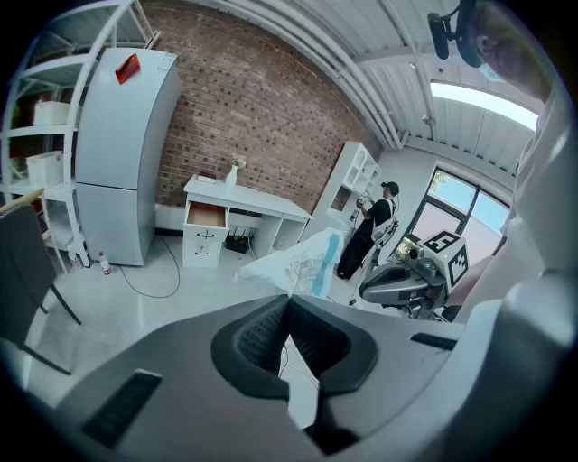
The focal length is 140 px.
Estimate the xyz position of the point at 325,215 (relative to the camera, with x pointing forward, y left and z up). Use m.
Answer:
(2.169, -0.568, 0.229)

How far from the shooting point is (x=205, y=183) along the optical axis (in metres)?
1.09

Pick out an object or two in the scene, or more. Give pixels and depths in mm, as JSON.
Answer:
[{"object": "white bookcase", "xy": [354, 181], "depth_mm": 2132}]

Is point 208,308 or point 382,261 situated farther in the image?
point 382,261

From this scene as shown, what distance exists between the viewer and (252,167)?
5.098ft

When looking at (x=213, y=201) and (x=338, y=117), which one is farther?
(x=338, y=117)

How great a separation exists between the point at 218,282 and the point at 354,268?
6.346 feet

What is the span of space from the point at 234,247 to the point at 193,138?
1.35 metres

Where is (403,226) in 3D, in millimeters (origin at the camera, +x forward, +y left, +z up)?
(2305, -2272, 66)

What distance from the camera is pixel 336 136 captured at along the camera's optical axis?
192.6cm

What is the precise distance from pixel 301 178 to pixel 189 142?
151.9cm

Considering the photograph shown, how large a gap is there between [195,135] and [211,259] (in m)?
1.28

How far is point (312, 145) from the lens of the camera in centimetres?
181.5

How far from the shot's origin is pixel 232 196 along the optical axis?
110.8 centimetres

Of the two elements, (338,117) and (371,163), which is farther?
(371,163)

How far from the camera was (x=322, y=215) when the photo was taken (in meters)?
2.21

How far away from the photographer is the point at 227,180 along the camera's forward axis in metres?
1.33

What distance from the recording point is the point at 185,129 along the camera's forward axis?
976mm
